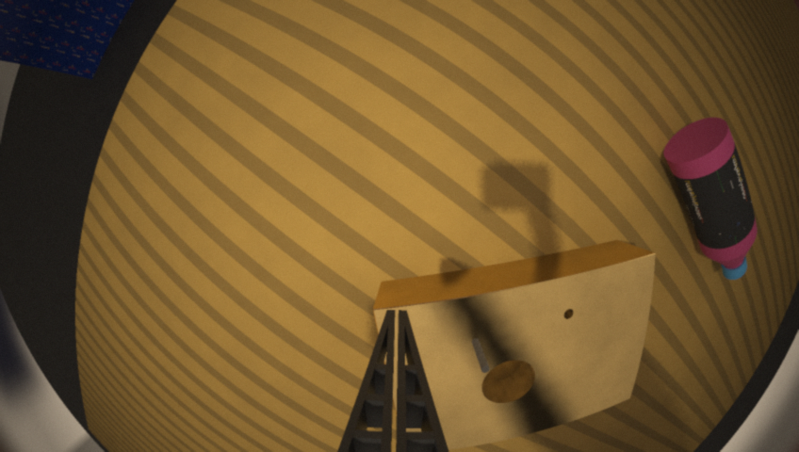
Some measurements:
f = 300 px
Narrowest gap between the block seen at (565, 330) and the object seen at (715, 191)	2.7 in
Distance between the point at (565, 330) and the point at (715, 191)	6.2 in
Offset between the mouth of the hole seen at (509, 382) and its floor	1.0 in
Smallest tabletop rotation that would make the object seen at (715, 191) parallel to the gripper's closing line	47 deg
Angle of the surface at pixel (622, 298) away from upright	90 deg
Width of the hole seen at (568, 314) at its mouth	0.3 in
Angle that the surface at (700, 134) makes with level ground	90 deg
